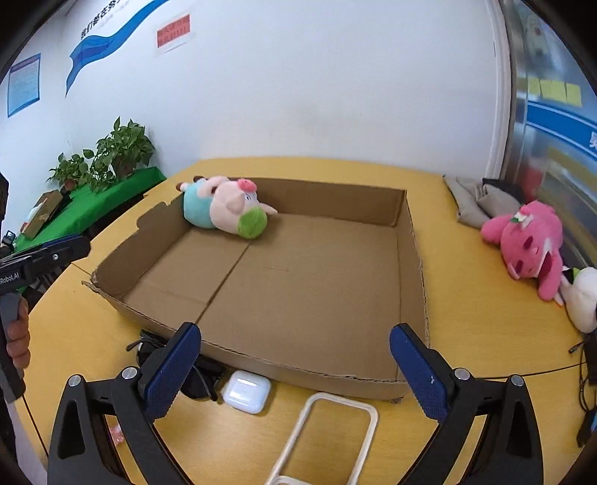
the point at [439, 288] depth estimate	30 cm
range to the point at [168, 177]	111 cm
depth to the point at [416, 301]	21 cm
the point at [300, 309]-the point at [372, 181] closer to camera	the point at [300, 309]
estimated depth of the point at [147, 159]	98 cm
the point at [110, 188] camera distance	91 cm
